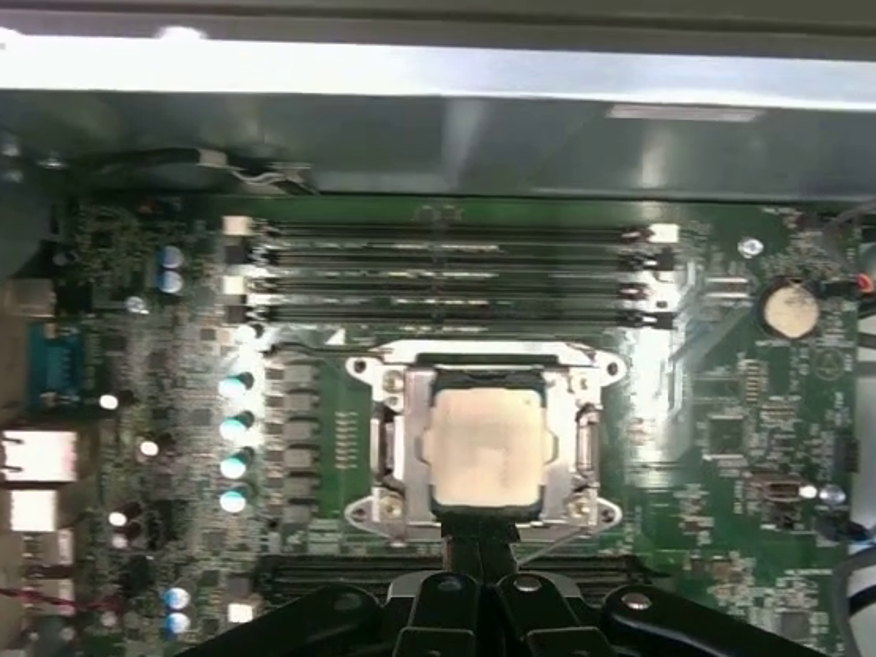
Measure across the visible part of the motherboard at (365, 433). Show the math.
True size ~ 30.3 cm
Endpoints: (16, 433), (851, 433)
Size in pixels = 851 - 16 = 835 px
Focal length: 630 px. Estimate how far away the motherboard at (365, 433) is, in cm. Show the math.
Depth = focal length * true size / size in pixels = 630 * 30.3 / 835 = 22.9 cm
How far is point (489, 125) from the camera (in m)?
0.145
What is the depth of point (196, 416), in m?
0.233
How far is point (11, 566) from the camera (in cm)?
21.1
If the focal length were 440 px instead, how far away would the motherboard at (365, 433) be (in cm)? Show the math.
Depth = focal length * true size / size in pixels = 440 * 30.3 / 835 = 16.0 cm
